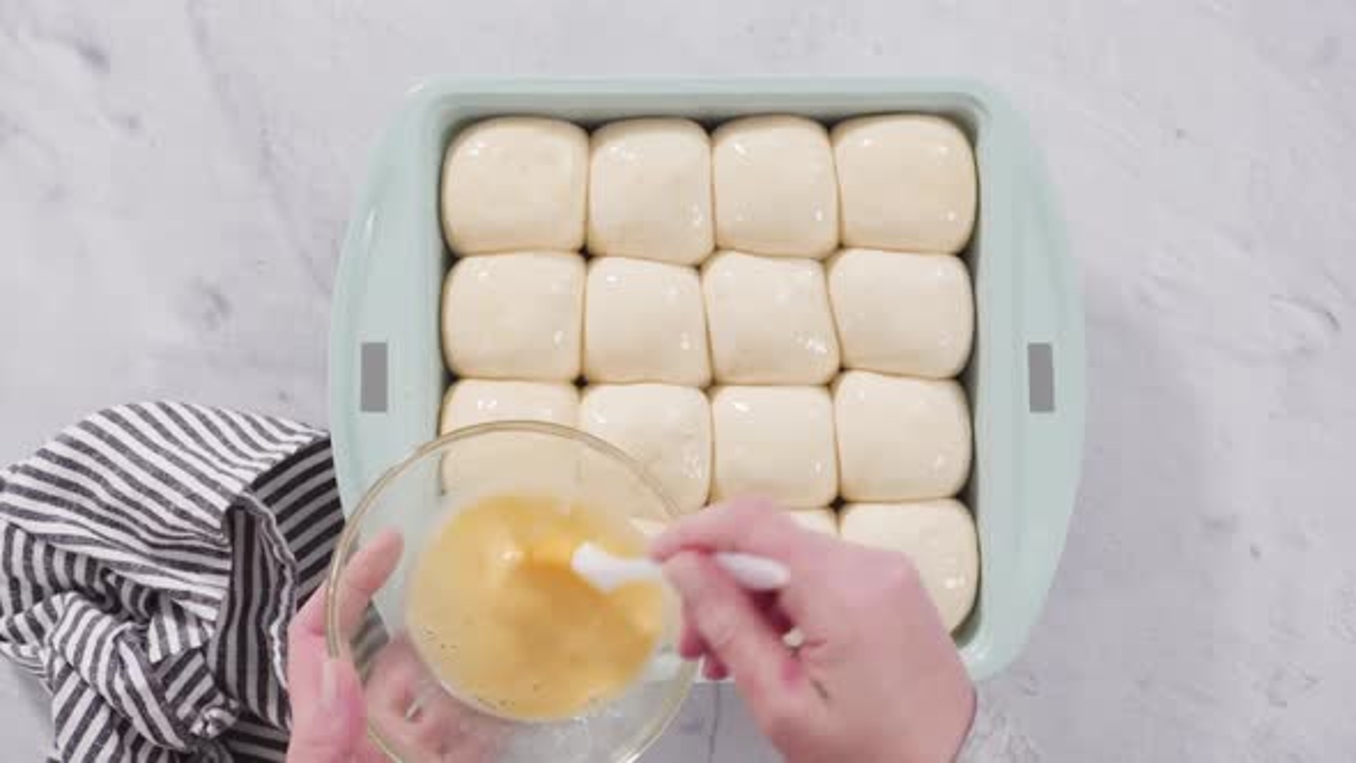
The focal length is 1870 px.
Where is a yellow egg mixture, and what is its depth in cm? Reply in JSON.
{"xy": [529, 610], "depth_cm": 61.6}
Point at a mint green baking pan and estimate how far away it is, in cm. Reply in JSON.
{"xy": [998, 265], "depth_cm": 74.6}
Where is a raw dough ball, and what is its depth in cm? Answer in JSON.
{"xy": [902, 311], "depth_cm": 75.1}
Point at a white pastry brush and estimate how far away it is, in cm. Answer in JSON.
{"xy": [649, 571], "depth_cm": 60.3}
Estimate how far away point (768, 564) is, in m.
0.602
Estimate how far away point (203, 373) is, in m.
0.841
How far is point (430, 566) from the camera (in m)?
0.629
